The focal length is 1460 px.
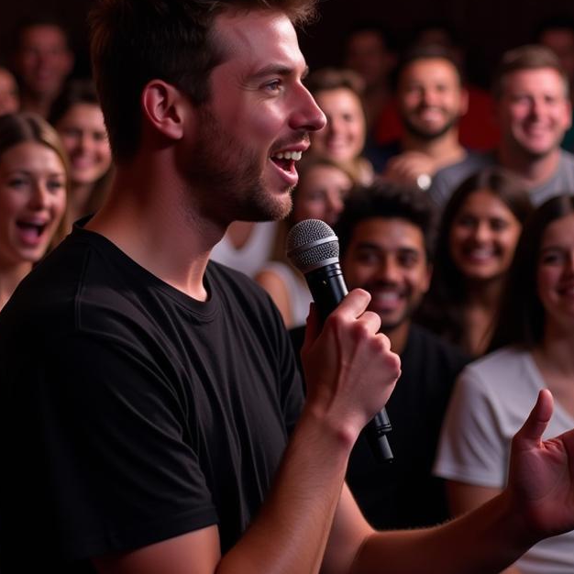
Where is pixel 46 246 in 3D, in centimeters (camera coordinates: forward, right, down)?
(328, -54, -9)

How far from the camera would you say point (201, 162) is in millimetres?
1599

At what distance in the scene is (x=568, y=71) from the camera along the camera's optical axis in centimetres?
681

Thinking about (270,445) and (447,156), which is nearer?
(270,445)

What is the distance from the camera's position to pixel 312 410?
1.51m

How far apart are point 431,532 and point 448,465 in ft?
4.11

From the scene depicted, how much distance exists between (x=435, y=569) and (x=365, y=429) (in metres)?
0.19

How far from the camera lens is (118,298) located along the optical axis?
1.53 metres

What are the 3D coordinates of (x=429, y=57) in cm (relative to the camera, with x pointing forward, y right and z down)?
(505, 49, -79)

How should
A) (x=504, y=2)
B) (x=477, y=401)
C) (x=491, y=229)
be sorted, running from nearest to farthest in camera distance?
(x=477, y=401) < (x=491, y=229) < (x=504, y=2)

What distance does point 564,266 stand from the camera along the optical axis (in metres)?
3.13

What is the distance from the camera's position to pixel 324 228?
1.79m

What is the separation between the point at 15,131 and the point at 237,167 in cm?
182

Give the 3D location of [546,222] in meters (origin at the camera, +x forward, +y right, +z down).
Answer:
(3.20, 0.56, -0.14)

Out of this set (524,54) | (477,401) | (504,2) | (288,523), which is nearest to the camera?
(288,523)

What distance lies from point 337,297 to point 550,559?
1466 millimetres

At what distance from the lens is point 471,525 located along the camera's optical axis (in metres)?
1.74

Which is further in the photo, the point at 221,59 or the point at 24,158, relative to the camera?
the point at 24,158

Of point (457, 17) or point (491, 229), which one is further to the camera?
point (457, 17)

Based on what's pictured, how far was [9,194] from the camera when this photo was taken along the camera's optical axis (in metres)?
3.23

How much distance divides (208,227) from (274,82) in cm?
18

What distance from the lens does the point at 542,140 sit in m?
4.45

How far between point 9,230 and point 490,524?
1.75 meters
